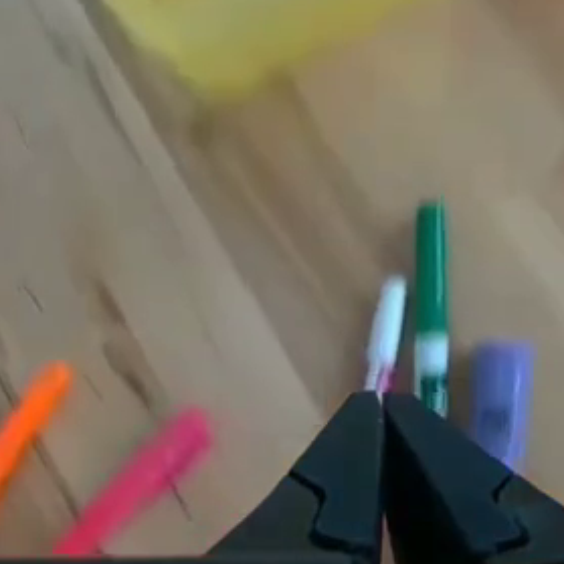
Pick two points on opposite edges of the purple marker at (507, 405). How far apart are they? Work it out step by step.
Actual size ≈ 1.9 cm
Edges: (470, 404), (529, 406)
Size in the image = sqrt((529 - 470)^2 + (406 - 404)^2) = 59 px
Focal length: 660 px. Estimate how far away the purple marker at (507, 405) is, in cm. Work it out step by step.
Distance from the camera = focal length * actual size / size in the image = 660 * 1.9 / 59 = 21.3 cm
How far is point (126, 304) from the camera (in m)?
0.240
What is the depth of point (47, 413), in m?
0.231
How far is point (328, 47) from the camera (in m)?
0.249
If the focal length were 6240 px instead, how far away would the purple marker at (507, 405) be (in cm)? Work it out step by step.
Distance from the camera = focal length * actual size / size in the image = 6240 * 1.9 / 59 = 200.9 cm
